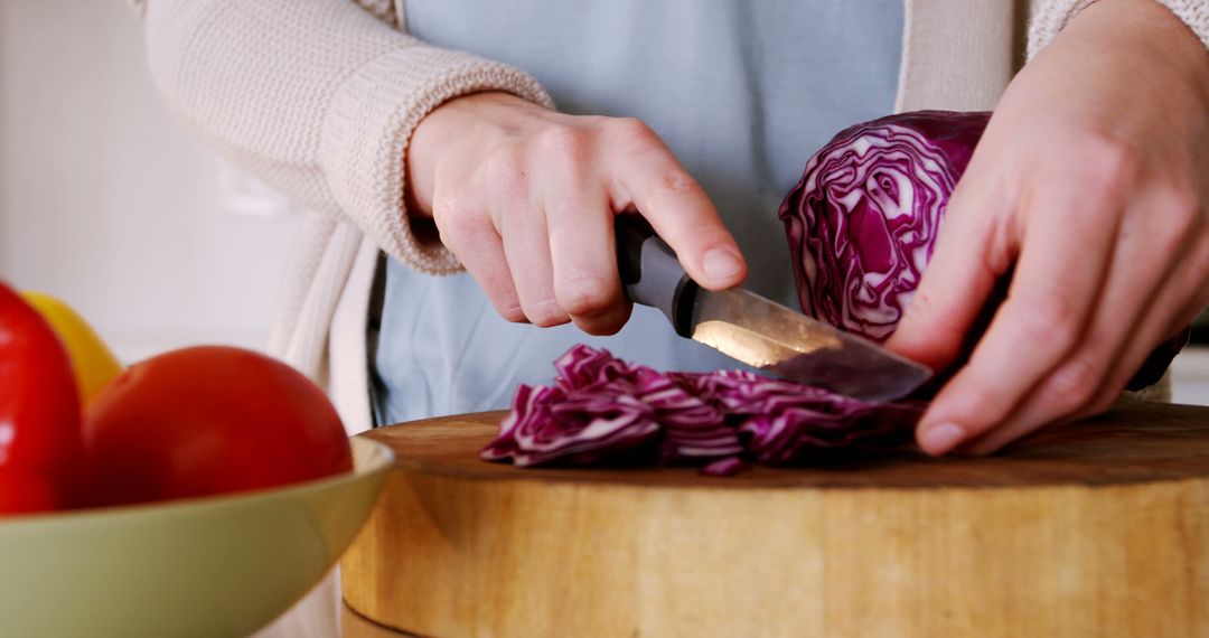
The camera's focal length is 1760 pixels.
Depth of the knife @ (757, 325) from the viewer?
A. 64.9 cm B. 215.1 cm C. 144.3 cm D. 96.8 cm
A. 64.9 cm
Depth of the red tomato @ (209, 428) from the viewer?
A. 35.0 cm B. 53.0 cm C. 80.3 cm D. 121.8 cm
B. 53.0 cm
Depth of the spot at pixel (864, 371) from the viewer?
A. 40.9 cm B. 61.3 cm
B. 61.3 cm
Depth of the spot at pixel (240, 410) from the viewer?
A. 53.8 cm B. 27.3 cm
A. 53.8 cm
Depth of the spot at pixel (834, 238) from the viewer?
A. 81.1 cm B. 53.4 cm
A. 81.1 cm
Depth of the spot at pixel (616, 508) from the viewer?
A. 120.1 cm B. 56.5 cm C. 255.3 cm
B. 56.5 cm
